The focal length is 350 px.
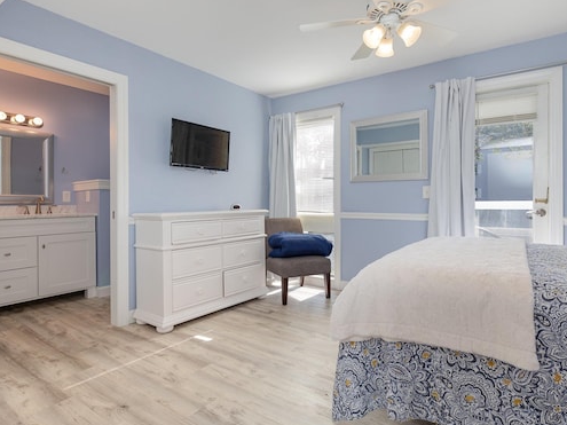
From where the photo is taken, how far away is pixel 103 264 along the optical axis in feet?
13.3

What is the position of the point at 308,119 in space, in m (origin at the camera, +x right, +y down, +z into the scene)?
(0.33, -1.21, 4.45)

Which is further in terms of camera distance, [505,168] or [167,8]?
[505,168]

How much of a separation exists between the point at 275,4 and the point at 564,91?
2.52 m

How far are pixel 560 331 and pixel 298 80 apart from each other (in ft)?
11.7

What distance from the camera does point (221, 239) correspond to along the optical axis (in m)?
3.33

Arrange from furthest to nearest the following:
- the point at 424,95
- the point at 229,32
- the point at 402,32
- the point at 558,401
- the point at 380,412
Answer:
the point at 424,95 → the point at 229,32 → the point at 402,32 → the point at 380,412 → the point at 558,401

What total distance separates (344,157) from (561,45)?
2.21m

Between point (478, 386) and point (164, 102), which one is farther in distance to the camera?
point (164, 102)

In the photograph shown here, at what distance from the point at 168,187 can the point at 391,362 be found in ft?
8.74

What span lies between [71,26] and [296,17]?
68.3 inches

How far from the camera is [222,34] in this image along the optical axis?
2.90 metres

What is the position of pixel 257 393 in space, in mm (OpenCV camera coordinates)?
(-143, 997, 1949)

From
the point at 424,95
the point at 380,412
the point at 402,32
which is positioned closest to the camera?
the point at 380,412

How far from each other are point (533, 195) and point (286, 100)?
3006 millimetres

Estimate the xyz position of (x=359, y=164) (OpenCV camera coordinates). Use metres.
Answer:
(0.90, -0.57, 4.06)

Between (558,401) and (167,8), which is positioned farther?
(167,8)

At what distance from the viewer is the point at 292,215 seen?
14.5ft

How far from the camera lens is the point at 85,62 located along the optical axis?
275cm

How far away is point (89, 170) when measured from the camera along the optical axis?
4.33 m

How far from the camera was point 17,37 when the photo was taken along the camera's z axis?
2.39 metres

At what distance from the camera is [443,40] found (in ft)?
7.32

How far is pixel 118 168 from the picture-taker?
9.82ft
